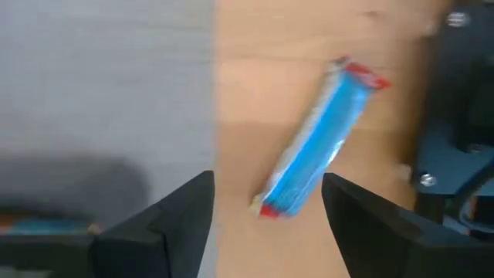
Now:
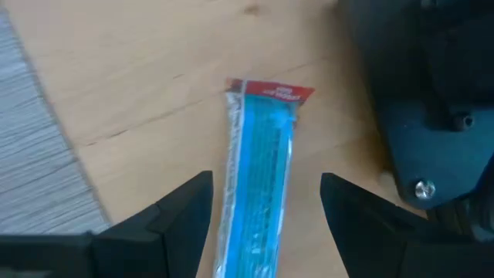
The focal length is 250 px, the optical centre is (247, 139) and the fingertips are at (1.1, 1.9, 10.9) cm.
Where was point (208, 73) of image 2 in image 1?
[325, 44]
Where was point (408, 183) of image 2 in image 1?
[419, 172]
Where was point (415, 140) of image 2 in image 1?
[437, 148]
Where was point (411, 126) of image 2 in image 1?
[439, 137]
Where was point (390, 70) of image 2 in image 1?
[445, 95]
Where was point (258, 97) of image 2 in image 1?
[353, 75]
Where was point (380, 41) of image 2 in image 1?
[450, 73]
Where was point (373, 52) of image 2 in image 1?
[441, 77]
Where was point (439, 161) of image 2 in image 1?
[444, 167]
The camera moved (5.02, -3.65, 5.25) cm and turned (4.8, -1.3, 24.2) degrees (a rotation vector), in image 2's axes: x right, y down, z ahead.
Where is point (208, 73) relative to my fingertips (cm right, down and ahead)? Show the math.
Match in image 1: (325, 44)
Lens distortion: small
Corrected for the turn = (325, 44) rotated by (-4.8, 1.3, -24.2) degrees = (288, 42)
Parallax in x = 288 - 208 = 80 px
Pixels from centre = 288 - 247 = 41 px
Depth = (focal length * move right - pixels from centre * move ahead) / parallax = (250 * 5.02 - 41 * 5.25) / 80 = (1255 - 215.25) / 80 = 1039.75 / 80 = 13.0 cm
Right of the camera = (x - centre x) * depth / focal length = (208 - 247) * 13.0 / 250 = -2.0 cm
Down from the camera = (y - centre y) * depth / focal length = (73 - 139) * 13.0 / 250 = -3.4 cm
Offset = (right, down, depth) - fingertips = (-2.0, -3.4, 13.0) - (1.1, 1.9, 10.9) = (-3.1, -5.3, 2.1) cm
Between the fingers? no
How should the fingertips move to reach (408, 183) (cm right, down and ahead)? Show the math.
Match in image 1: (419, 172)
Lens distortion: small
Corrected for the turn = (419, 172) rotated by (-4.8, 1.3, -24.2) degrees = (431, 117)
Parallax in y = 117 - 183 = -66 px
Pixels from centre = 117 - 139 = -22 px
Depth = (focal length * move down - pixels from centre * move ahead) / parallax = (250 * (-3.65) - (-22) * 5.25) / (-66) = (-912.5 - (-115.5)) / (-66) = -797 / (-66) = 12.1 cm
Right of the camera = (x - centre x) * depth / focal length = (408 - 247) * 12.1 / 250 = 7.8 cm
Down from the camera = (y - centre y) * depth / focal length = (183 - 139) * 12.1 / 250 = 2.1 cm
Offset = (right, down, depth) - fingertips = (7.8, 2.1, 12.1) - (1.1, 1.9, 10.9) = (6.7, 0.2, 1.2) cm
Between the fingers? no
